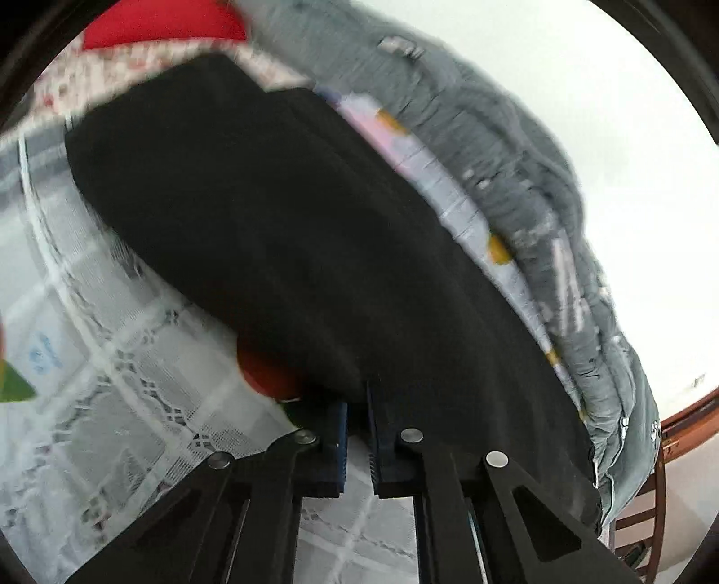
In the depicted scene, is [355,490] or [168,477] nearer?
[168,477]

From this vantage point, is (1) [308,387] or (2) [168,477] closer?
(2) [168,477]

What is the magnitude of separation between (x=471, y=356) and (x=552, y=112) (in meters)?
0.691

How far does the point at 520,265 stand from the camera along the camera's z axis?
387 millimetres

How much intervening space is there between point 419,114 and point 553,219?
0.875 feet

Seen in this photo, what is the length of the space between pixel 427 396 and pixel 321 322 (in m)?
0.067

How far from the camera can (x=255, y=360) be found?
0.108 metres

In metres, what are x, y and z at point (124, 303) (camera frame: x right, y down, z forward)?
(-0.091, -0.004, 0.081)

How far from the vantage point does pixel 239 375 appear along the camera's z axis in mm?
103

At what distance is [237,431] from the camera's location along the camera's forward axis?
0.093 metres

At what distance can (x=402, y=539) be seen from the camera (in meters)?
0.105

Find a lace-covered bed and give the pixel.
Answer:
(135, 395)

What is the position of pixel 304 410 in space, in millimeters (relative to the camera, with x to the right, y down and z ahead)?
(-21, 41, 109)

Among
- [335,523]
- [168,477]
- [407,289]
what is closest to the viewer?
[168,477]

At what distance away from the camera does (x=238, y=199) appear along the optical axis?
107mm

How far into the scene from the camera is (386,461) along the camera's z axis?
72mm

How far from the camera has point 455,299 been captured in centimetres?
15.9

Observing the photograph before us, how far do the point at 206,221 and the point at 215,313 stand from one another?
38 mm
